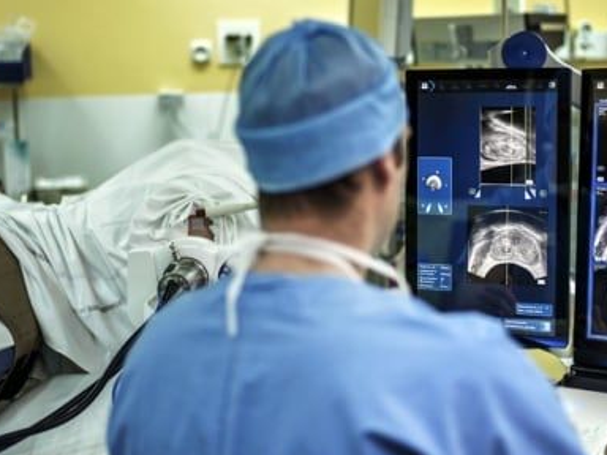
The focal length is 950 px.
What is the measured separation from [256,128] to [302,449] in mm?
312

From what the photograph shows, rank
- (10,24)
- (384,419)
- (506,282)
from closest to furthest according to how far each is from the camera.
1. (384,419)
2. (506,282)
3. (10,24)

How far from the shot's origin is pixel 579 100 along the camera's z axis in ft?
5.32

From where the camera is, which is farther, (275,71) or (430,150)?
(430,150)

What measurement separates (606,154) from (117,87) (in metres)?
3.07

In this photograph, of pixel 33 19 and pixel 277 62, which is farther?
pixel 33 19

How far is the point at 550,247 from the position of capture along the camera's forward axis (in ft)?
5.38

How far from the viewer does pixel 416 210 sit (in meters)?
1.70

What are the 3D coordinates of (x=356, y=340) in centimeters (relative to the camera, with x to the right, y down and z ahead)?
(5, 10, 85)

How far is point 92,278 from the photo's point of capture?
2.08m

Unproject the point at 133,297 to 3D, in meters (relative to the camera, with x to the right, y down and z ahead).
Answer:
(-0.32, 0.13, 1.82)

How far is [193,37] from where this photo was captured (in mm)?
4255

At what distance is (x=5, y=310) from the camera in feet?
6.05

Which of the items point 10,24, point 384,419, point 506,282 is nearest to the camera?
point 384,419

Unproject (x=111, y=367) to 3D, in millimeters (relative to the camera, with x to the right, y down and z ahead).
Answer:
(-363, 264, 1805)

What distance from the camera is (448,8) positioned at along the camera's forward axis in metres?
4.24

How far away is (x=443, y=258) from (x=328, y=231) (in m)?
0.81

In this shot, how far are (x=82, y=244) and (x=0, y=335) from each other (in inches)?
13.9

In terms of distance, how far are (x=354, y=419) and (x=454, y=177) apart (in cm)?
91

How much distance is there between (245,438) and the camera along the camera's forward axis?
873 millimetres

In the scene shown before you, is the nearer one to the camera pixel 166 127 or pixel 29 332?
pixel 29 332

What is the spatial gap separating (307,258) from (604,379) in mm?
879

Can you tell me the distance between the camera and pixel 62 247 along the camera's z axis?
2.05 metres
